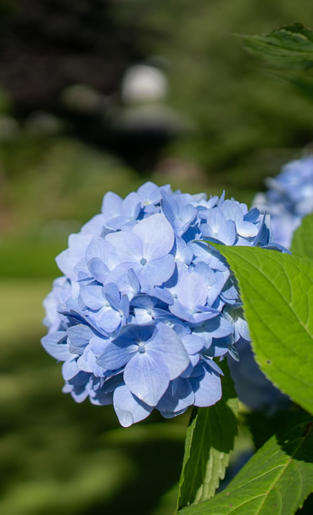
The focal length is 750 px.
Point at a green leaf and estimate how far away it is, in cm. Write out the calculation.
Pixel: (209, 446)
Edges: (187, 505), (226, 361)
Size in pixels = sqrt((226 - 187)^2 + (505 - 361)^2) = 149 px
Actual size: about 9.9 cm
Distance = focal length * actual size / size in pixels = 750 * 9.9 / 149 = 49.8 cm
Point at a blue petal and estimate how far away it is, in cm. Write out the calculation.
Pixel: (147, 377)
Edges: (140, 353), (155, 405)
Size in pixels = sqrt((155 - 140)^2 + (405 - 353)^2) = 54 px
Actual size: about 3.1 cm
Distance = focal length * actual size / size in pixels = 750 * 3.1 / 54 = 43.1 cm
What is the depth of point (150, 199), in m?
0.504
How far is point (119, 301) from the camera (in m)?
0.431
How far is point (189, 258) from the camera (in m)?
0.450
